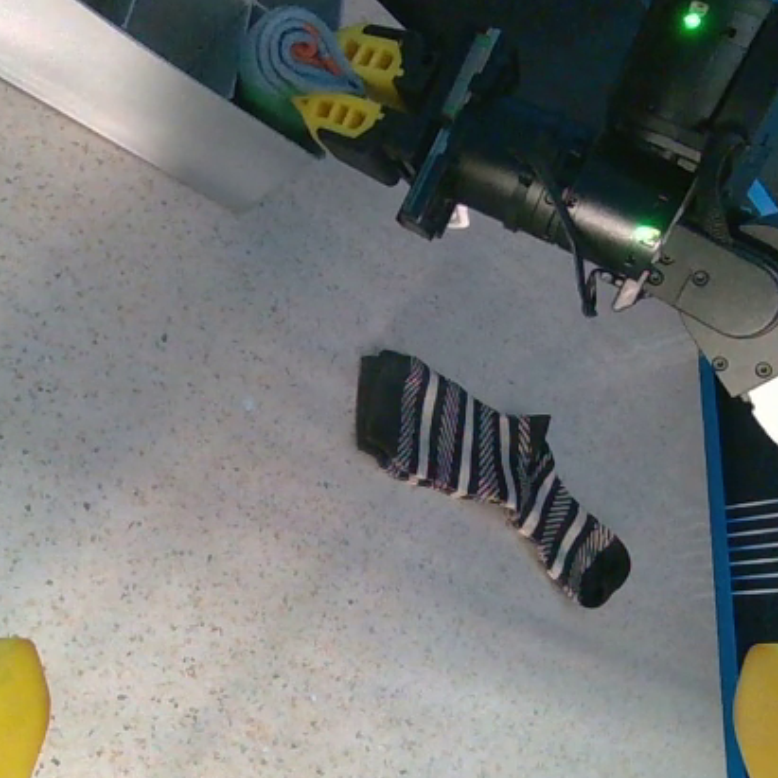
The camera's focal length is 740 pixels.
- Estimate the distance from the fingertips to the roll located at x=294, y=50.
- 35.9 centimeters.
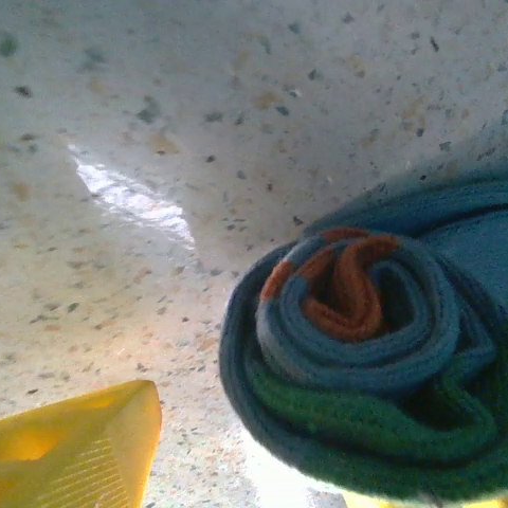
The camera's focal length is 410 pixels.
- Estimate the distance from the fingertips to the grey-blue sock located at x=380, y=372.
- 3.2 centimeters.
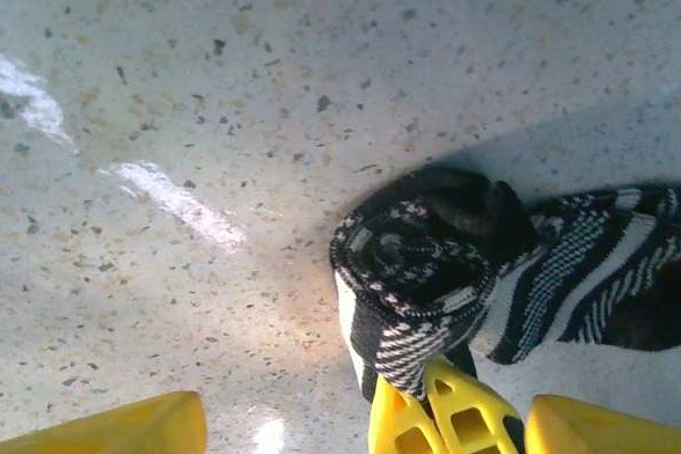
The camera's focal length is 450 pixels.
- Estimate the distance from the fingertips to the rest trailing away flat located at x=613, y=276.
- 15.2 centimeters.
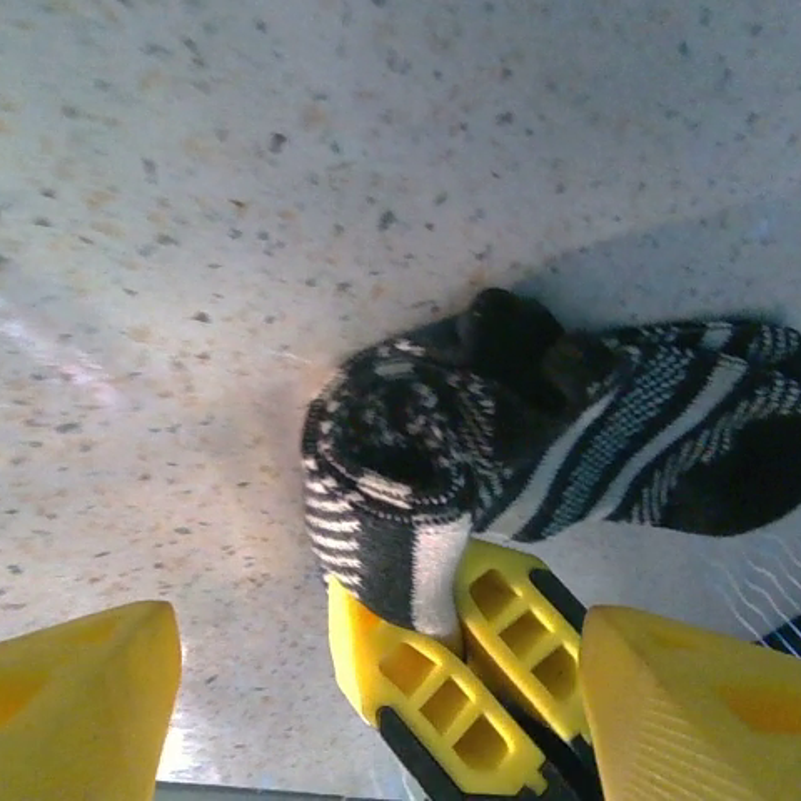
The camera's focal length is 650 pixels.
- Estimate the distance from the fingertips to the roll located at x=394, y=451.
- 4.3 centimeters.
